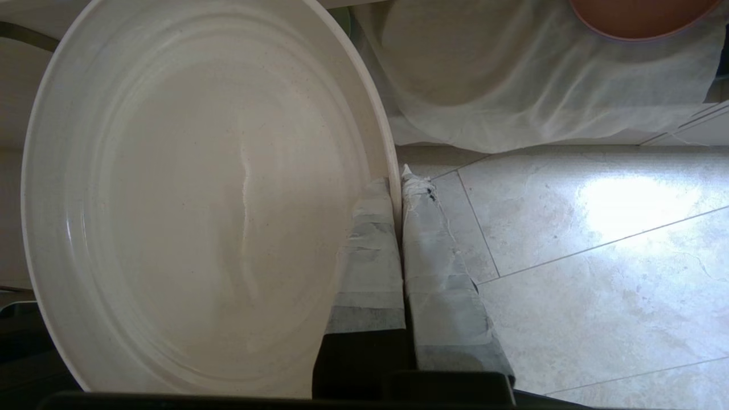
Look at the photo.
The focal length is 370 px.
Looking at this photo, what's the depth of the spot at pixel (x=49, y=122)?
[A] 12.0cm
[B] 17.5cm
[B] 17.5cm
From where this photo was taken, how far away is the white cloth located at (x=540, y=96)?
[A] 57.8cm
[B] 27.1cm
[A] 57.8cm
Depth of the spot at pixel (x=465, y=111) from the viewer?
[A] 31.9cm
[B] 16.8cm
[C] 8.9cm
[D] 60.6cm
[D] 60.6cm
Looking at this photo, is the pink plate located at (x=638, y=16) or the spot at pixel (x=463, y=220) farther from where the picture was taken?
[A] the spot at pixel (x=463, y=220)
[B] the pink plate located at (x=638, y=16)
[A] the spot at pixel (x=463, y=220)
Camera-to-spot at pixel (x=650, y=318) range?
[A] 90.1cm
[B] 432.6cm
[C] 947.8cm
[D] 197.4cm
[A] 90.1cm
